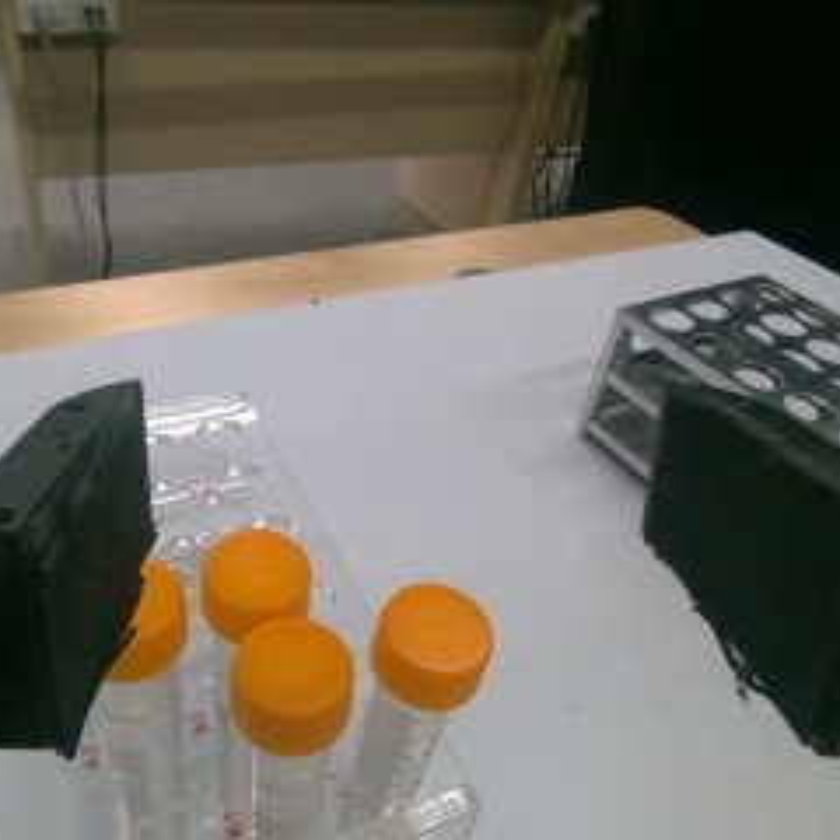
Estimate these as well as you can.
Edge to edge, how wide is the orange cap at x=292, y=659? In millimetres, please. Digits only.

20

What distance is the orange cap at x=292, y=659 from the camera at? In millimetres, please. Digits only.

129

